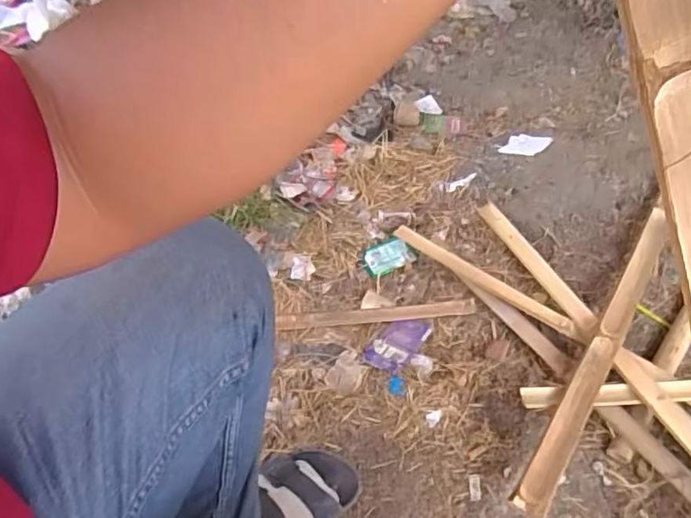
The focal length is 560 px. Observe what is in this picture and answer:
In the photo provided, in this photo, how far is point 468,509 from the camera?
28.66 inches

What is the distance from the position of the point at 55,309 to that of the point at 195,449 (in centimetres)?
15.9

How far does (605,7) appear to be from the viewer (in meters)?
1.425

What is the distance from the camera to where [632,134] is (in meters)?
1.113

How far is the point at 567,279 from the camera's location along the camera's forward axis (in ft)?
3.041

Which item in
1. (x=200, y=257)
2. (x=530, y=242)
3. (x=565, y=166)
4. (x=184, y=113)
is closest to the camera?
(x=184, y=113)

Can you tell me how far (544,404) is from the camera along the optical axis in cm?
73.5

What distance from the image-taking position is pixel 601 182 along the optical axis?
1049 millimetres

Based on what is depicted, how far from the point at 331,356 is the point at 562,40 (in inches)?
39.21

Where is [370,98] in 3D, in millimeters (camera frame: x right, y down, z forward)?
(55, -352, 1227)

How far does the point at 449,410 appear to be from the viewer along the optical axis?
2.678 feet

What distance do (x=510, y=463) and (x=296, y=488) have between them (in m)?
0.290

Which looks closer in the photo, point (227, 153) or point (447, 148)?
point (227, 153)

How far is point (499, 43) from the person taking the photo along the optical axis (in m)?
1.372

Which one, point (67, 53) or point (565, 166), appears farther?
point (565, 166)

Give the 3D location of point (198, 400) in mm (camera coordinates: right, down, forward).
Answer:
(-118, 115, 465)

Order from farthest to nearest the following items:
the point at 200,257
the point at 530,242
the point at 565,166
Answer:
the point at 565,166
the point at 530,242
the point at 200,257

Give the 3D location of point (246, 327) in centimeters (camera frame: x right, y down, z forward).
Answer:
(-8.4, 5.8, 48.6)

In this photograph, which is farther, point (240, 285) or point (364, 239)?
point (364, 239)

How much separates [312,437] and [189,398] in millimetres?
378

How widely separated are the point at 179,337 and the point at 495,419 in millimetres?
521

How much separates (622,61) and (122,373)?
132.7cm

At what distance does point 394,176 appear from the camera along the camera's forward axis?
1.112 metres
